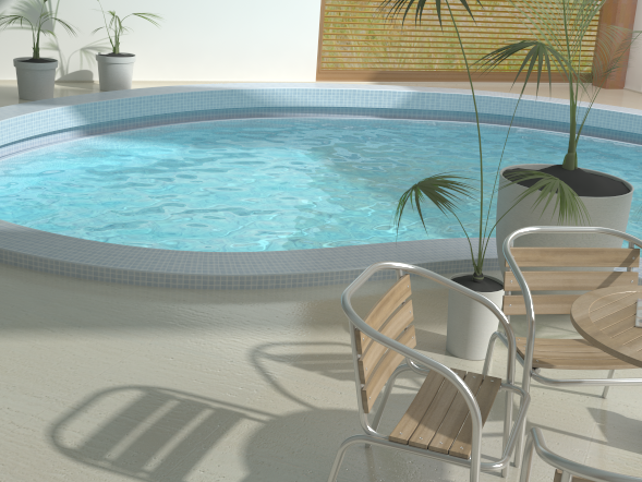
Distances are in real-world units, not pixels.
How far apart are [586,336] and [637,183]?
642 centimetres

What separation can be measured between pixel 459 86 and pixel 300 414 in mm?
8859

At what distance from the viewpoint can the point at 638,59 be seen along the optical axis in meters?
12.5

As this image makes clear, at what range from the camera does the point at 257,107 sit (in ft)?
34.5

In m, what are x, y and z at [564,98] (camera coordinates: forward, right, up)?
(11.61, 2.94, 1.72)

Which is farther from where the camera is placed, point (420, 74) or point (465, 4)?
point (420, 74)

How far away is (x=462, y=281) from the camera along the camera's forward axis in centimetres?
425

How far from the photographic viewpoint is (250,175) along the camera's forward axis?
811cm

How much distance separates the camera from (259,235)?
658cm

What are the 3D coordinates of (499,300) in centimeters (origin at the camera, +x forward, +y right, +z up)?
(419, 77, -26)

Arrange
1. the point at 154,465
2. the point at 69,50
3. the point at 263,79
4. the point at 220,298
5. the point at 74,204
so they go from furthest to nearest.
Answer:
the point at 263,79 > the point at 69,50 > the point at 74,204 > the point at 220,298 > the point at 154,465

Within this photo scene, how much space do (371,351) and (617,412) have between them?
147 cm

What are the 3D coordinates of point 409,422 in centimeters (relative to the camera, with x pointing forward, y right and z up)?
(294, 27, -55)

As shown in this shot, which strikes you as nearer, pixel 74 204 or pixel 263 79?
pixel 74 204

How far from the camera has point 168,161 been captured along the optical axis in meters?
8.35

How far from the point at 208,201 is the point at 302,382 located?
11.6 ft

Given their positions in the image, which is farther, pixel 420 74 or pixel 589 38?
pixel 589 38

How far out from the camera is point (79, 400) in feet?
12.1

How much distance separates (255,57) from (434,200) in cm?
732

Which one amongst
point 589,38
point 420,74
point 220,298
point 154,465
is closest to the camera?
point 154,465

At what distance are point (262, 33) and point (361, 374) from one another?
866cm

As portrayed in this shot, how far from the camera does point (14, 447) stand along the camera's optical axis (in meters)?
3.33

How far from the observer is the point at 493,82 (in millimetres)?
12523
